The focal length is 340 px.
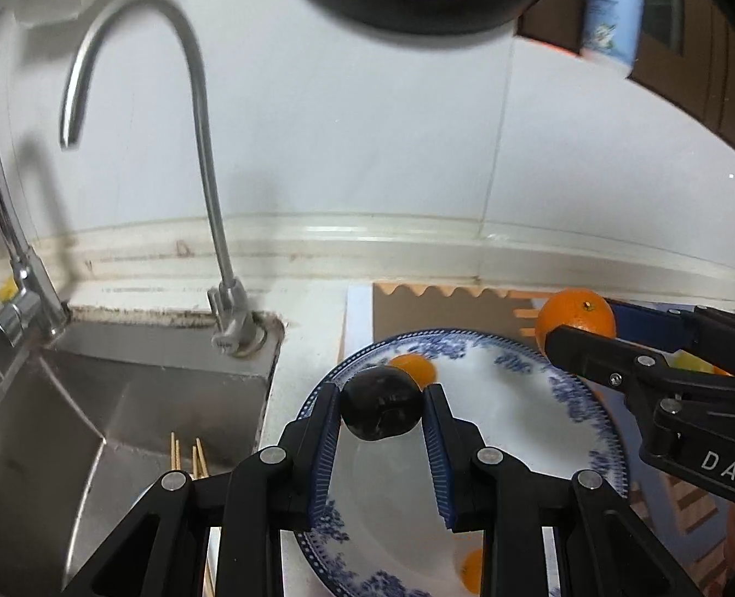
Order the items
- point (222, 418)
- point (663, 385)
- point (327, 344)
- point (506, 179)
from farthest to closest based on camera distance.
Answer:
point (506, 179)
point (327, 344)
point (222, 418)
point (663, 385)

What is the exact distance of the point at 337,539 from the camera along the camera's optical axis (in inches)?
5.28

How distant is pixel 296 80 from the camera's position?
227 mm

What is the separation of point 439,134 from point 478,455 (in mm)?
259

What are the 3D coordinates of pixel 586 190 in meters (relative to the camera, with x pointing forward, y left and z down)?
(0.278, -0.223, -0.113)

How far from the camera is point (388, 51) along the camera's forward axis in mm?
213

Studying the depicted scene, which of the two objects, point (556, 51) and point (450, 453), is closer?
point (450, 453)

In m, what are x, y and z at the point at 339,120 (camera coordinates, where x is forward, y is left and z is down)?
(0.251, 0.024, -0.147)

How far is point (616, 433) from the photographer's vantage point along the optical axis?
170 mm

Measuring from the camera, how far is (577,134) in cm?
24.3

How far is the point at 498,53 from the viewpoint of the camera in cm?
20.7

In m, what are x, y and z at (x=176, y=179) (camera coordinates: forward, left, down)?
(0.275, 0.186, -0.117)

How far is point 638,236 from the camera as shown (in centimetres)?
30.6

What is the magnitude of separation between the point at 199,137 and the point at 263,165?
109 mm

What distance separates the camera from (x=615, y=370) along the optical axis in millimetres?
89

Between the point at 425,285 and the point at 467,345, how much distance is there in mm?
82

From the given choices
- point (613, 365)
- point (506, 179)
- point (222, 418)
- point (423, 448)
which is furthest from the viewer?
point (506, 179)

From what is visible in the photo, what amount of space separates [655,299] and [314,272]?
1.407 ft

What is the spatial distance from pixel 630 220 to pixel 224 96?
0.437 meters

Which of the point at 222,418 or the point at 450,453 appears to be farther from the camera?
the point at 222,418

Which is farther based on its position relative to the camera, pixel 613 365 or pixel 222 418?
pixel 222 418

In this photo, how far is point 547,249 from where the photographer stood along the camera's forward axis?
0.312 metres

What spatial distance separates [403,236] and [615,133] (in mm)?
247
